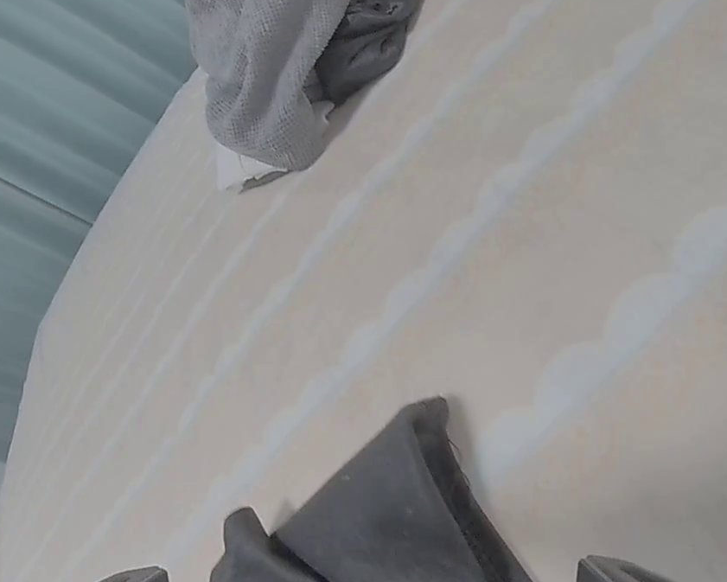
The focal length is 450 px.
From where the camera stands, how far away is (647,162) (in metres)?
0.13

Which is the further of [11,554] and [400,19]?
[11,554]

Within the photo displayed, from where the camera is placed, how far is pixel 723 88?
123 mm

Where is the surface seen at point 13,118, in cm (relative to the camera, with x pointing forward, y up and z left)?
(116.2, 57.6, 109.4)

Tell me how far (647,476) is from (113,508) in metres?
0.37

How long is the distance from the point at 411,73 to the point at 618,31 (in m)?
0.13

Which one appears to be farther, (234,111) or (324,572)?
(234,111)

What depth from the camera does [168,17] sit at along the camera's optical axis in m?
1.18

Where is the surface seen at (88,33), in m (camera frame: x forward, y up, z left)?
(1.120, 0.784, 0.803)

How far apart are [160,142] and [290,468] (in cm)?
90.7

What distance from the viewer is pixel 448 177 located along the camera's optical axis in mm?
199

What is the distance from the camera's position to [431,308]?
173 mm

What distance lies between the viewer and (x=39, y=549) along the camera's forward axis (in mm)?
436

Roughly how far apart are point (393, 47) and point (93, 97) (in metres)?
1.35

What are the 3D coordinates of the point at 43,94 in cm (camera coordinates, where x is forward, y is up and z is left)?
(116.5, 63.3, 97.9)

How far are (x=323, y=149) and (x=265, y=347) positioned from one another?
0.455 feet

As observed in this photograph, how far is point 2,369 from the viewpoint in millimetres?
1647

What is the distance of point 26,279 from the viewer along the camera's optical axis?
147.5cm

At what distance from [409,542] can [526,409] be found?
2.12 inches

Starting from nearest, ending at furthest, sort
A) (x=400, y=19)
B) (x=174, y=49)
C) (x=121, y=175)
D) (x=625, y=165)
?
(x=625, y=165) → (x=400, y=19) → (x=174, y=49) → (x=121, y=175)

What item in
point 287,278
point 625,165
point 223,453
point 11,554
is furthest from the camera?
point 11,554

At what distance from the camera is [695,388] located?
98 millimetres

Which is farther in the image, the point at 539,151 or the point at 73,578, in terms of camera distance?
the point at 73,578
